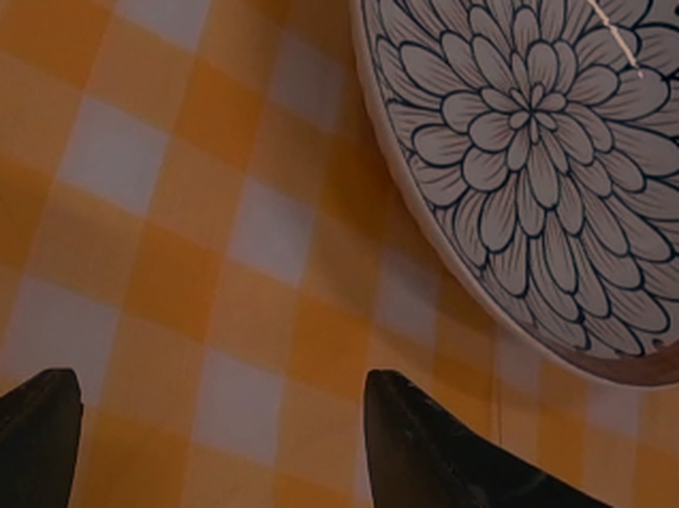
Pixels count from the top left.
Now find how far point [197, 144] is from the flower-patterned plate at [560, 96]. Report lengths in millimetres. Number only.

156

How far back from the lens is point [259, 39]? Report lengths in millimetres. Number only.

246

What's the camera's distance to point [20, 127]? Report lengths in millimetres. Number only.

195

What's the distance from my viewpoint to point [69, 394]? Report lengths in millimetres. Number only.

137

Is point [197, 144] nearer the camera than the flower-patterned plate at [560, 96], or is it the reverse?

point [197, 144]

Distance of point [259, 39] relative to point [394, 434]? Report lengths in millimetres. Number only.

155

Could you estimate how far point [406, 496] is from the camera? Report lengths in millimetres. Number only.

114

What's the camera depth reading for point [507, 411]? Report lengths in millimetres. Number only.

269

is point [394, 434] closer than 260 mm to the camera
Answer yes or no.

yes

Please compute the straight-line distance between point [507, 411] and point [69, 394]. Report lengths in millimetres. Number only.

167

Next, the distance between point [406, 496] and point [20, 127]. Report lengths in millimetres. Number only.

134

